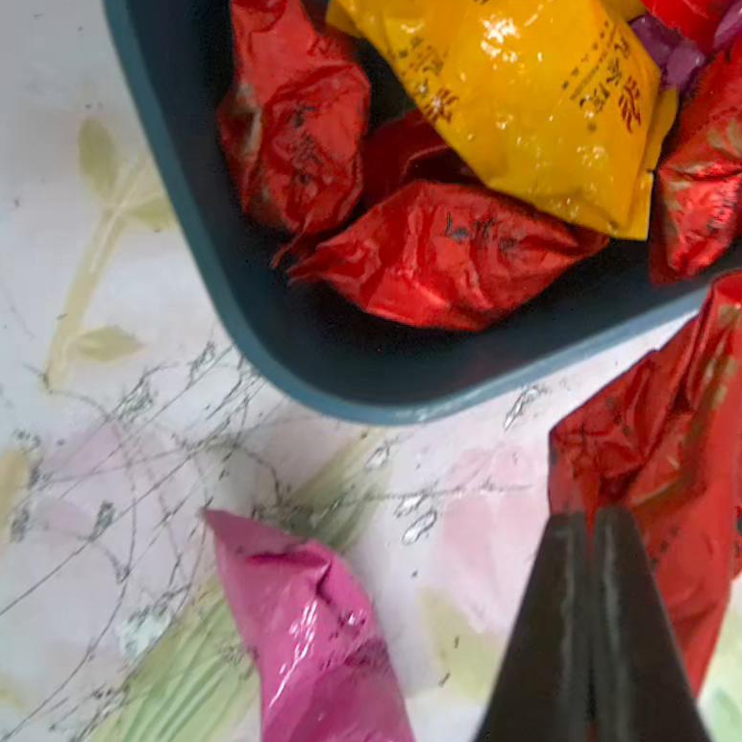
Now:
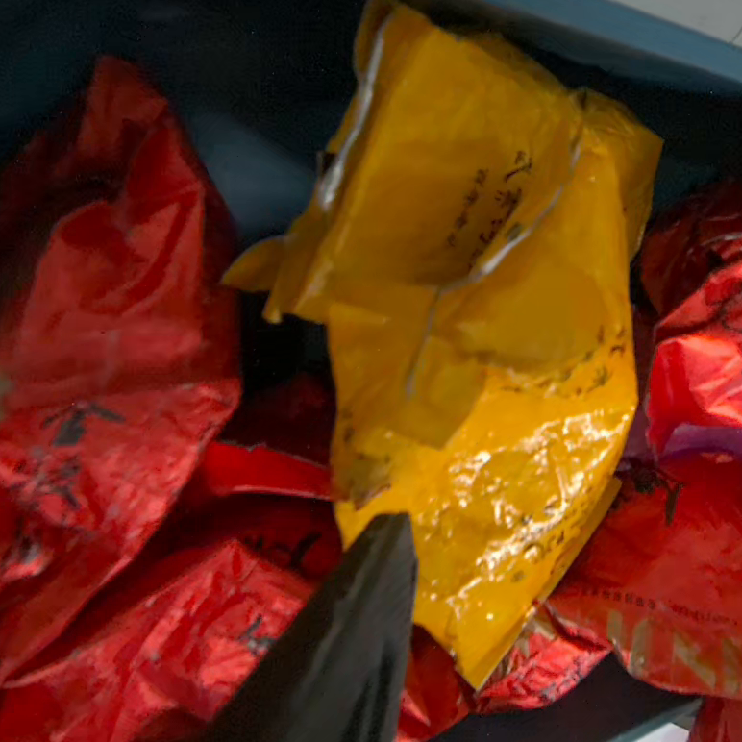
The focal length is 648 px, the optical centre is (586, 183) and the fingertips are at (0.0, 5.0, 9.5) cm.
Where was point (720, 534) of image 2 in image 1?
out of view
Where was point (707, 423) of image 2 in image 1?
out of view
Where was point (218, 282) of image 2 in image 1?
[323, 23]
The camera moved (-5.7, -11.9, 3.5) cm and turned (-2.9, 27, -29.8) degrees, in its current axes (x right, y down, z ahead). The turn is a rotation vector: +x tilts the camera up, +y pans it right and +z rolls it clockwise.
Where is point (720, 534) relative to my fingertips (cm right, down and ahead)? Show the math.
In image 1: out of view, so can't triangulate
Depth by eye ≈ 16.0 cm
Right of the camera ≈ 3.3 cm
Down from the camera ≈ 8.1 cm
From the fingertips = (right, down, depth) − fingertips = (3.3, 8.1, 16.0) − (0.0, 5.0, 9.5) = (3.3, 3.1, 6.5) cm
Between the fingers? no
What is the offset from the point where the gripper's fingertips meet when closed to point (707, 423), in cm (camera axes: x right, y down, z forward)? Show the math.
In image 1: out of view, so can't triangulate
Depth by eye ≈ 15.5 cm
Right of the camera ≈ 2.9 cm
Down from the camera ≈ 5.4 cm
From the fingertips = (right, down, depth) − fingertips = (2.9, 5.4, 15.5) − (0.0, 5.0, 9.5) = (2.9, 0.4, 6.0) cm
Between the fingers? no
